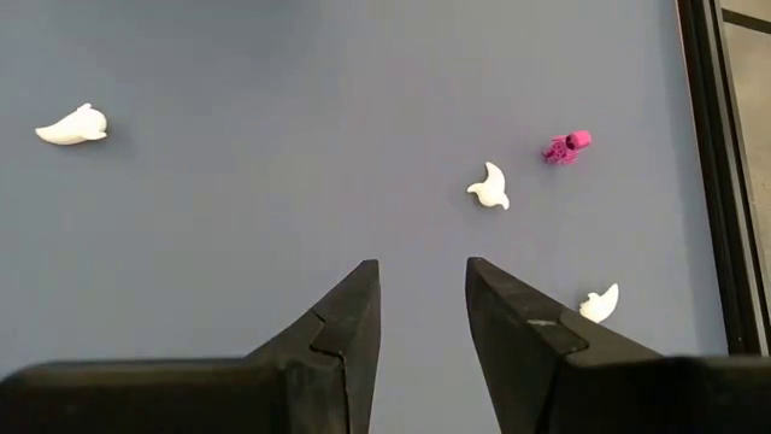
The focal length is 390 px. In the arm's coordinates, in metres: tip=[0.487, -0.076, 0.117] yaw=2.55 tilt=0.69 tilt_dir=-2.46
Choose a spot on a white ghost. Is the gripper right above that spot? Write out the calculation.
White ghost: pixel (81, 127)
Going straight down, the gripper lands at: (353, 308)
Gap right in the picture ≈ -0.144 m
Gap up in the picture ≈ 0.085 m
Picture right, in the arm's axes = (cos(yaw), sin(yaw)) = (cos(2.55), sin(2.55)) = (-0.830, 0.558)
Picture up, in the arm's axes = (-sin(yaw), cos(yaw)) = (-0.558, -0.830)
Move = gap right × picture right + gap up × picture up = -0.144 × (-0.830, 0.558) + 0.085 × (-0.558, -0.830) = (0.072, -0.151) m
New position = tip + move = (0.487, -0.076) + (0.072, -0.151) = (0.559, -0.227) m
Length of the move = √(0.072² + (-0.151)²) = 0.167 m
Lined up (within 0.02 m)? 0.167 ≥ 0.02, so no
